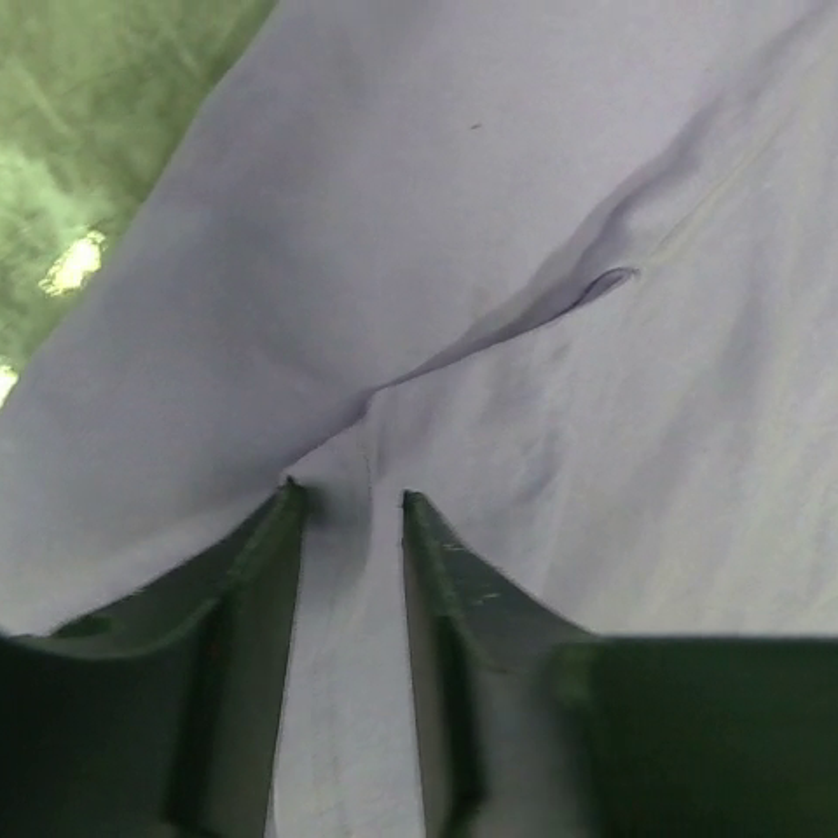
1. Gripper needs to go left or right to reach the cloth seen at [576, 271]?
right
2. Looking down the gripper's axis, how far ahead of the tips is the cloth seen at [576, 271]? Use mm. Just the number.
61
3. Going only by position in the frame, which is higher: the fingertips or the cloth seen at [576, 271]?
the cloth seen at [576, 271]
